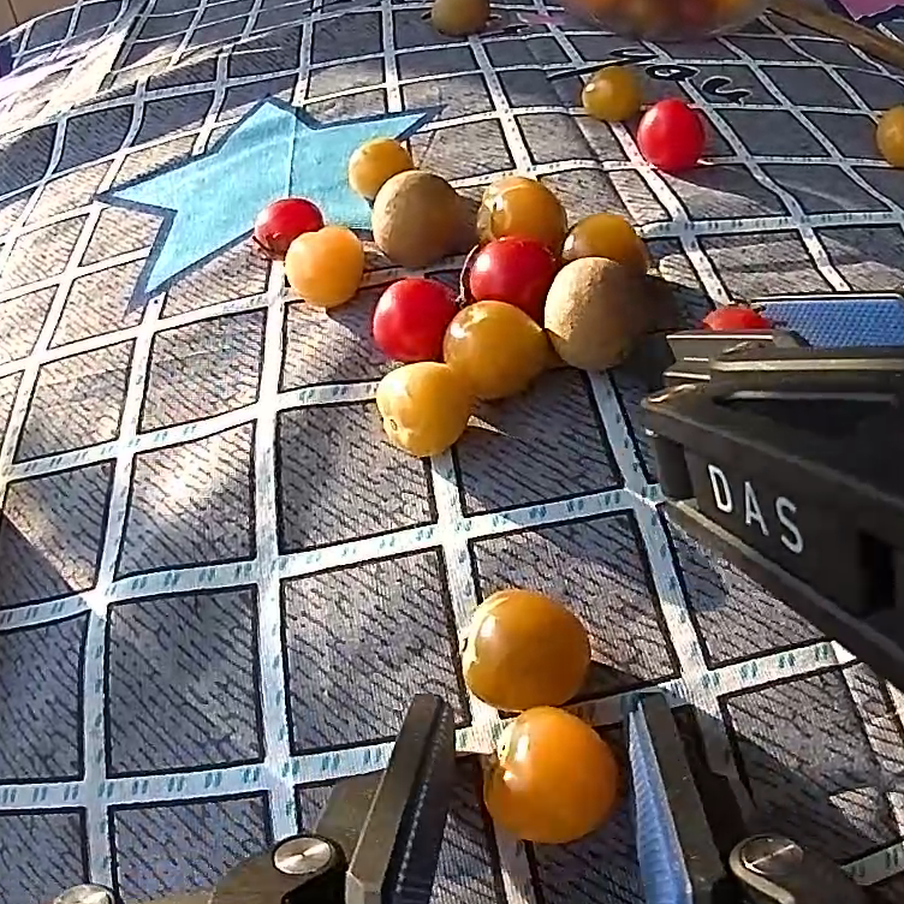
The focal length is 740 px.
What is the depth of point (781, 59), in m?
0.28
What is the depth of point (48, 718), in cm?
12.4
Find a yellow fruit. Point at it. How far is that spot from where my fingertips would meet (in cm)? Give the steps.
Where the fingertips would meet: at (536, 717), depth ≈ 13.1 cm
Yellow fruit: at (527, 649), depth ≈ 12.0 cm
Forward = object depth − fingertip depth = 12.0 − 13.1 = -1.1 cm
Right of the fingertips ≈ -0.2 cm
Down from the fingertips ≈ -1.4 cm
Distance = √(forward² + right² + down²) = √((-1.1)² + (-0.2)² + (-1.4)²) = 1.8 cm
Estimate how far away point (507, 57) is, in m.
0.27
